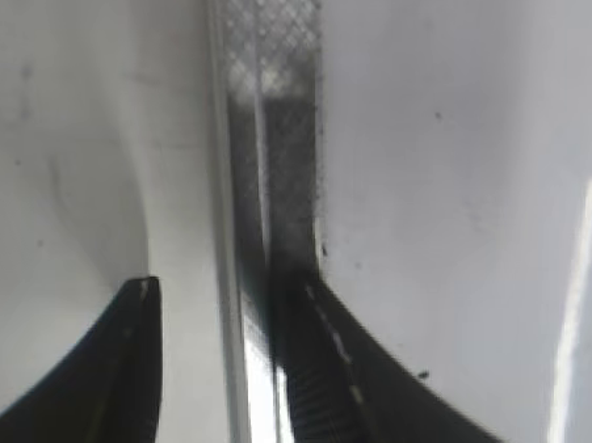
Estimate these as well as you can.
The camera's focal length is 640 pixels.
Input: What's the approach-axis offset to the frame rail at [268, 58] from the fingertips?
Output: 1.2 cm
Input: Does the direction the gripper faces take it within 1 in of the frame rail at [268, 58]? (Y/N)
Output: N
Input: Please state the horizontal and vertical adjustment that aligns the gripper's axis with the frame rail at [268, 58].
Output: right by 0.9 cm and up by 5.1 cm
